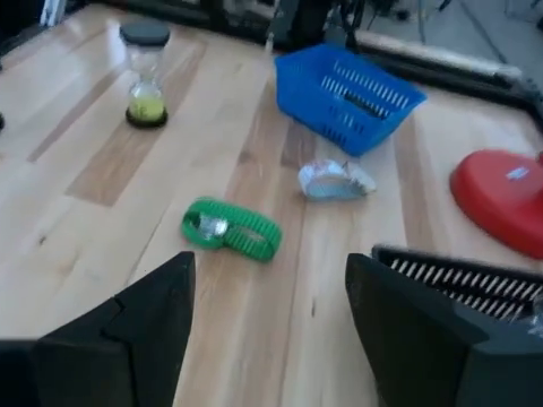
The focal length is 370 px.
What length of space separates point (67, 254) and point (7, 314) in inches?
2.21

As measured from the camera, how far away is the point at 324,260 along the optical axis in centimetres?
31.7

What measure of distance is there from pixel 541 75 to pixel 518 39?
81.2cm

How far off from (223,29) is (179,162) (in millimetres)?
331

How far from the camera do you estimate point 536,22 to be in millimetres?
4238

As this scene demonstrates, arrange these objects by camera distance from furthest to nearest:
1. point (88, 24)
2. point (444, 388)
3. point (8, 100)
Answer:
point (88, 24), point (8, 100), point (444, 388)

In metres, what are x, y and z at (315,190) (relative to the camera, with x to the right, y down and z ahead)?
(0.040, -0.012, 0.353)

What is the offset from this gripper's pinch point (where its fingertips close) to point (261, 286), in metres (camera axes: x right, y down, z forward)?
(-0.008, 0.045, 0.177)

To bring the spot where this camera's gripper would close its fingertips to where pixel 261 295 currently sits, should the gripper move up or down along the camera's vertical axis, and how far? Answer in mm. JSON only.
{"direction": "down", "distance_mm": 51}

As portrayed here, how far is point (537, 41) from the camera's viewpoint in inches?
151.95

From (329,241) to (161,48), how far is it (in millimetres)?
236

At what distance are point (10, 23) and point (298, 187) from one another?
49.6cm

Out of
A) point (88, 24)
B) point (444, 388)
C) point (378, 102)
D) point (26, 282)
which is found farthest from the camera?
point (88, 24)

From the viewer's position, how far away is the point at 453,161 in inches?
18.58

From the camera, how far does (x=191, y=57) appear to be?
523mm

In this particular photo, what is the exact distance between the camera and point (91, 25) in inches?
20.87

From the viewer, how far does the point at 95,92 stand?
0.41 meters

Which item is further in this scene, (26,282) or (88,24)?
(88,24)

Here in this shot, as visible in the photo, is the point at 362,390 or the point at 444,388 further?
the point at 362,390

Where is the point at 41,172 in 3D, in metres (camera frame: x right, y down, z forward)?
(-0.208, -0.028, 0.314)

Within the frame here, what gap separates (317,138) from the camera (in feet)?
1.46

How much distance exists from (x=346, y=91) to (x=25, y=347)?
0.51 m

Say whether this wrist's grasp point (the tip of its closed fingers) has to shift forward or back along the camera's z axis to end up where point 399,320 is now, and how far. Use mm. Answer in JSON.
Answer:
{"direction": "back", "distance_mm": 30}

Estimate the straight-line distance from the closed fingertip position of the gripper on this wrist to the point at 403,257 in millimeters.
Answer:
183

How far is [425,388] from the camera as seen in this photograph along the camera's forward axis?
0.235 ft

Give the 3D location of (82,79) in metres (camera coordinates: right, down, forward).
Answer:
(-0.231, -0.151, 0.427)

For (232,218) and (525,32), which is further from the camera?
(525,32)
